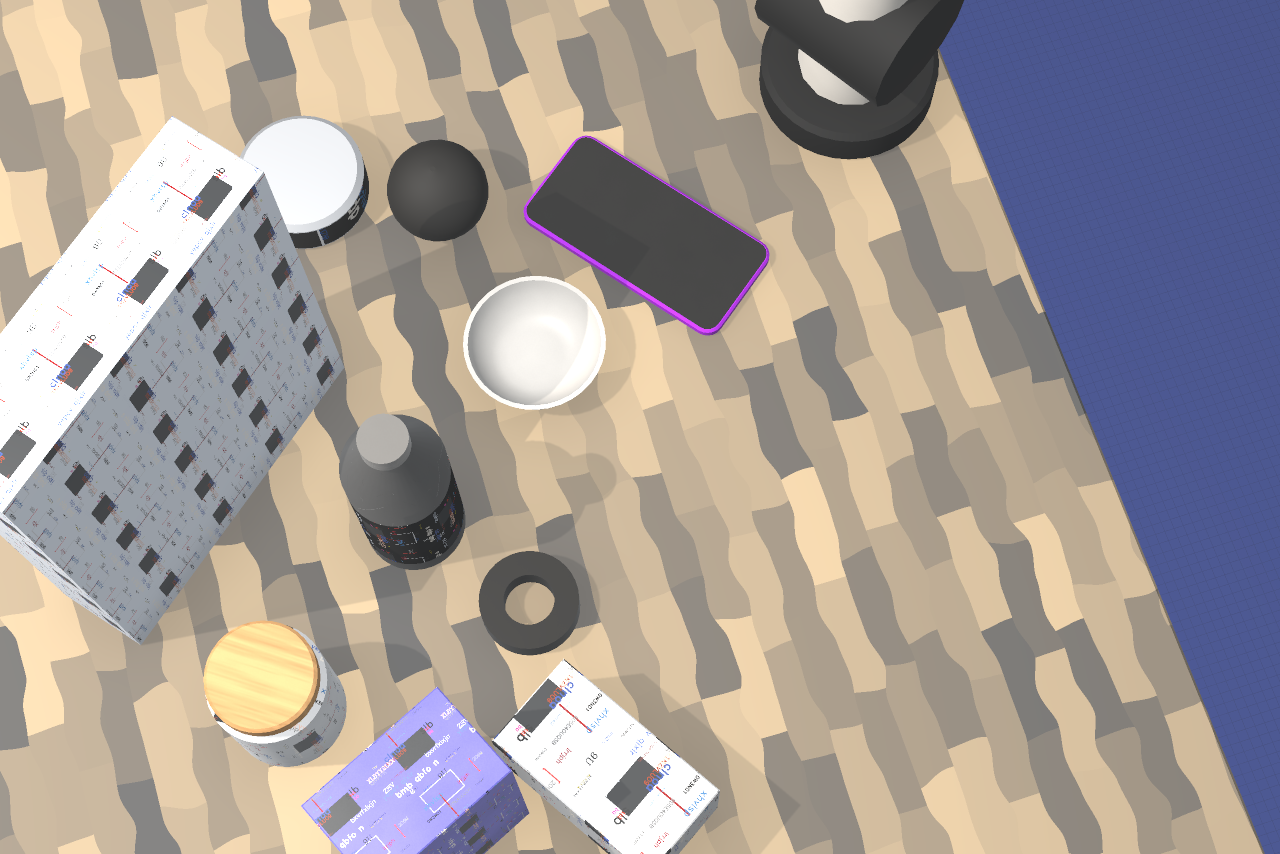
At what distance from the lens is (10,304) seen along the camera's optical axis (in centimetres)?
144.4

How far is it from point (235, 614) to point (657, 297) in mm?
341

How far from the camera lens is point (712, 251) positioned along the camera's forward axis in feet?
4.728

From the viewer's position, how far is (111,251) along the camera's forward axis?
1125 mm

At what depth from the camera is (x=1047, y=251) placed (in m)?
2.219

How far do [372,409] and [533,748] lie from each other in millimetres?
270

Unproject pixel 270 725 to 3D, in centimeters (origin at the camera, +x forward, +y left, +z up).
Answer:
(124.4, 21.2, -17.1)

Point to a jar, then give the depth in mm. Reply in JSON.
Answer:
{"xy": [274, 693], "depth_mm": 1250}

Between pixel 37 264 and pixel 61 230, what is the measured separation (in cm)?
2.8

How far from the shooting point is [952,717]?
4.429 feet

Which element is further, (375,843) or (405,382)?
(405,382)

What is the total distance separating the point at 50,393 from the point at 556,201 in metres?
0.449

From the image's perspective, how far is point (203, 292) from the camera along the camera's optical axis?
1155mm

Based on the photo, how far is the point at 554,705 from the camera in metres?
1.284

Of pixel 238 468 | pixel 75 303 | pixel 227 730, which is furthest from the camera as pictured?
pixel 238 468

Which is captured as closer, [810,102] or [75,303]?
[75,303]

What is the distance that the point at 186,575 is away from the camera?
1.374 meters

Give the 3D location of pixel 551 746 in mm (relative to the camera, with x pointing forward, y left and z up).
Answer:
(1277, 52, -188)
